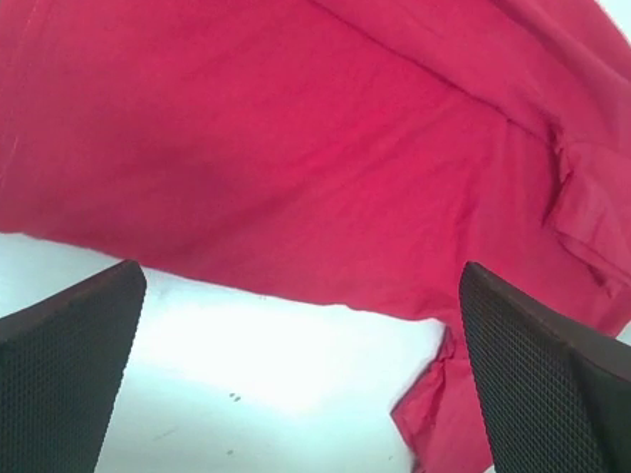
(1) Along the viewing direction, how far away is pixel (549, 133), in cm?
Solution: ~41.8cm
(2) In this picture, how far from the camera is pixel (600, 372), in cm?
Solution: ~7.8cm
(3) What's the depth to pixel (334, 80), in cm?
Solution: ~32.0cm
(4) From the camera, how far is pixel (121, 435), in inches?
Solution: ~12.7in
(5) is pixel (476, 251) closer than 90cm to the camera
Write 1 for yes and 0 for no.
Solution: 1
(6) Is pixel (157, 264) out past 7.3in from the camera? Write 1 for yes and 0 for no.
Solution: 1
